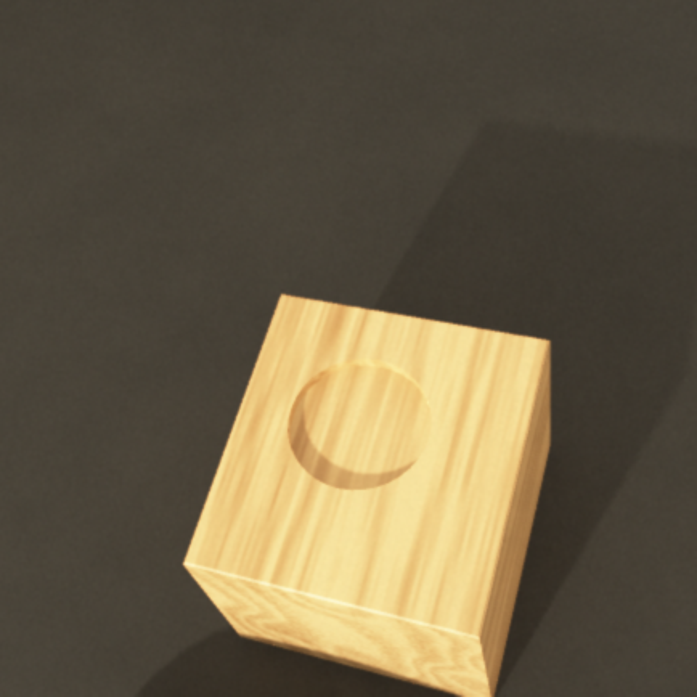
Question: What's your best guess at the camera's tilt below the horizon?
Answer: 59°

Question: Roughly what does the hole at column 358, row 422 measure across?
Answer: 3.5cm

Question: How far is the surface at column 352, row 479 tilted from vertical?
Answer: 90°

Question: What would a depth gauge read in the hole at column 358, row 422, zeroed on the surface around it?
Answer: 0.3cm

